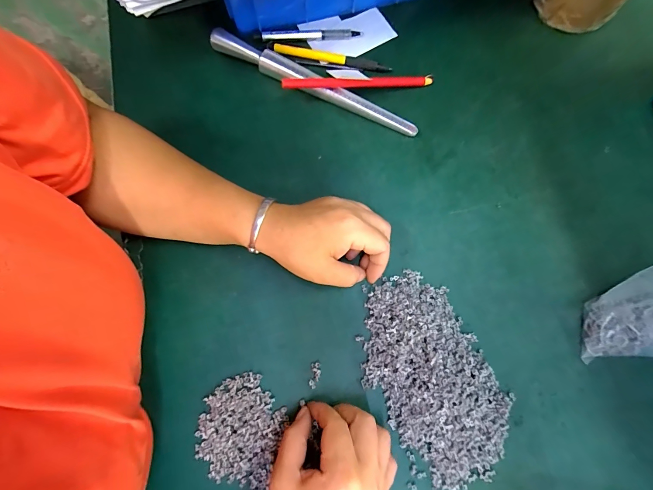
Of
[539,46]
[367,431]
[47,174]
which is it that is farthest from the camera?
[539,46]

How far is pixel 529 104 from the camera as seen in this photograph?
1.135 ft

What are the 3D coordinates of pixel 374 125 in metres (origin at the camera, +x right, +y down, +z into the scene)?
(0.053, -0.130, 0.340)

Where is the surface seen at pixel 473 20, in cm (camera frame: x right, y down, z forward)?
(17.3, -26.4, 36.7)

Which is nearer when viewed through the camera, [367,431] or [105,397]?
[105,397]

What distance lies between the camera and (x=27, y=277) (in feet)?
0.537

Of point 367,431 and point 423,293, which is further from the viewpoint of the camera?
point 423,293

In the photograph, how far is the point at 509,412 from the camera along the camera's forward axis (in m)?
0.283

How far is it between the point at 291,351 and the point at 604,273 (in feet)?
1.040

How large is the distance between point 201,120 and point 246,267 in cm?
17.3

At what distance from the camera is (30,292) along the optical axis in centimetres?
16.4

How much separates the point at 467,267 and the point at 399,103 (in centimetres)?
19.1

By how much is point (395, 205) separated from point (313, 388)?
0.634 ft

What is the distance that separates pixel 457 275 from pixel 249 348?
8.37 inches

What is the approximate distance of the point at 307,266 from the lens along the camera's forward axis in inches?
10.06

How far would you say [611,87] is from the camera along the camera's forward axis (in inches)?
14.19

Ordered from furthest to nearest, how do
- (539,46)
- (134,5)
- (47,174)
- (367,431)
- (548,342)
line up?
(539,46), (548,342), (134,5), (367,431), (47,174)

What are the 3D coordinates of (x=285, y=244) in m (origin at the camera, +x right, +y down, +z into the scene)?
(-0.032, -0.001, 0.247)

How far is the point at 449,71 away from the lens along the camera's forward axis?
35.4 centimetres

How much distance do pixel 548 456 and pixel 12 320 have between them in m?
0.405

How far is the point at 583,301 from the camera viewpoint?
30.6cm

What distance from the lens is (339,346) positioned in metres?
0.292
